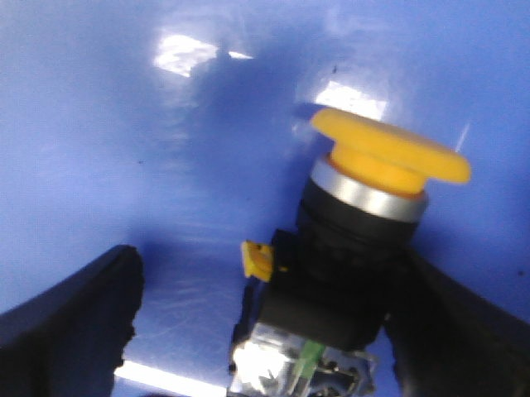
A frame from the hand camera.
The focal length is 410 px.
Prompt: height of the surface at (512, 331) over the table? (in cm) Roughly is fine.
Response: 6 centimeters

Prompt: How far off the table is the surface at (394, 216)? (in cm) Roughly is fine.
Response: 3 centimeters

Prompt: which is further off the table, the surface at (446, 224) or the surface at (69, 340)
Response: the surface at (69, 340)

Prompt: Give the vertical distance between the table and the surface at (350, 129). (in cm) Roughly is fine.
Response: 3 centimeters

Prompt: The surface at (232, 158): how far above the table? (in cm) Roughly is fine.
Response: 0 centimeters

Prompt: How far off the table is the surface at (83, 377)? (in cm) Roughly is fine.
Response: 5 centimeters

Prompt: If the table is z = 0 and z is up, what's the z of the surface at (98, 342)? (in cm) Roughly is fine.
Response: 4 centimeters

